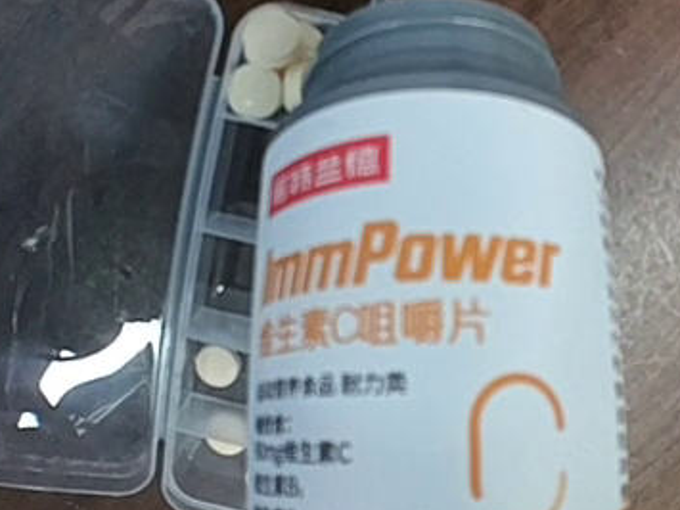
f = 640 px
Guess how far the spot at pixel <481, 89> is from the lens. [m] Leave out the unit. 0.074
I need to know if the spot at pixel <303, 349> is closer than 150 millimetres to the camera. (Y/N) Y
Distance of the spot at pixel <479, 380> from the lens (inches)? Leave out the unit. 2.5
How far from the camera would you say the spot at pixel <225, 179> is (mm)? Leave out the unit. 150
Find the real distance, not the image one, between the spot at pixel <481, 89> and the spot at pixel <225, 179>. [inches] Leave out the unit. 3.5
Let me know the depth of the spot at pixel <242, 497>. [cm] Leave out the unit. 16.8
